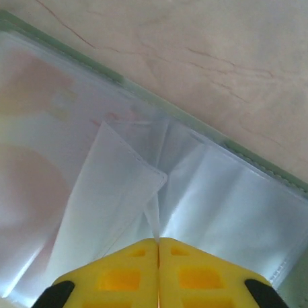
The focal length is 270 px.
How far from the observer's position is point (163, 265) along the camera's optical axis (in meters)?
0.070

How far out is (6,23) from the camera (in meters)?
0.105

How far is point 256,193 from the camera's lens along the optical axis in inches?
3.75

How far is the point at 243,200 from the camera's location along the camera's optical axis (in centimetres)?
9.6

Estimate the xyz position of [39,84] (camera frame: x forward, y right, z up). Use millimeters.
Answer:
(105, -46, 28)

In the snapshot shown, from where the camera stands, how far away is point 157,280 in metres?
0.064

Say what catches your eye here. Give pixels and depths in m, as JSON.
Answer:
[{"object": "counter", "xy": [265, 51], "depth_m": 0.092}]

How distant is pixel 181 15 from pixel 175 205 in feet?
0.227

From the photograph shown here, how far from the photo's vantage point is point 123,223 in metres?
0.098

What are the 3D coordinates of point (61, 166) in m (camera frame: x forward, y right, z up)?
(0.103, -0.036, -0.005)

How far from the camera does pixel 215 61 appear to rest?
0.095 meters

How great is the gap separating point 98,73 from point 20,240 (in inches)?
2.88

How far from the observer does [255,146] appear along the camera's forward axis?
97 millimetres

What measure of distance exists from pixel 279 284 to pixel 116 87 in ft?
0.319
